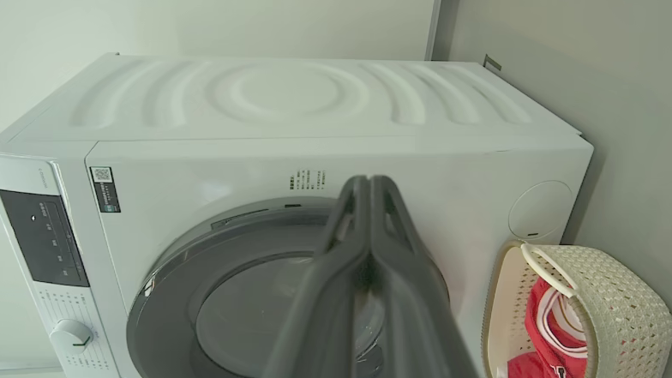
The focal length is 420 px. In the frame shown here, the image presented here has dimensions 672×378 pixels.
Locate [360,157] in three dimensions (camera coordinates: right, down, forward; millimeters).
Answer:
(30, -40, 529)

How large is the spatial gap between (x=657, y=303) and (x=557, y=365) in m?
0.160

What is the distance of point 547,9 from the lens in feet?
2.307

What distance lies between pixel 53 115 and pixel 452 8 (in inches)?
36.78

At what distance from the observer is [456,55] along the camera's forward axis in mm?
1108

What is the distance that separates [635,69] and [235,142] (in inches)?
20.96

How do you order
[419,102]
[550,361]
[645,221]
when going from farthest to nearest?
[419,102] → [550,361] → [645,221]

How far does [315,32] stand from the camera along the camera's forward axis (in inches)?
41.27

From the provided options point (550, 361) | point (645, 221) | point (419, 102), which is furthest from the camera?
point (419, 102)

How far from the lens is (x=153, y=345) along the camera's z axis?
0.617 metres

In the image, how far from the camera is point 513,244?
0.606 meters

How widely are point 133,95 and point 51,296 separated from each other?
1.066ft

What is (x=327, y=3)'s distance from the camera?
1.017 meters

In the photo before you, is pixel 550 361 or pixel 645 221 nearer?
pixel 645 221

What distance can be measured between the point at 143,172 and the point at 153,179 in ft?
0.045

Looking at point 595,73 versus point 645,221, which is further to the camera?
point 595,73

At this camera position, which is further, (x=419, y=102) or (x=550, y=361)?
(x=419, y=102)

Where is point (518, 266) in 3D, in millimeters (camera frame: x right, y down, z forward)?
(268, 115, 609)

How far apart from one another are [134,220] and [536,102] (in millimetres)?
680

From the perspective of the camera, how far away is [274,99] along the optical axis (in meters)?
0.677

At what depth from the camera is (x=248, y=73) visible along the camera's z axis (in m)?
0.776

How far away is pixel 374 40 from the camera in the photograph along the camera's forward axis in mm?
1063

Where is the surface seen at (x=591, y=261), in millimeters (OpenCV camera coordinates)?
(327, 93, 522)
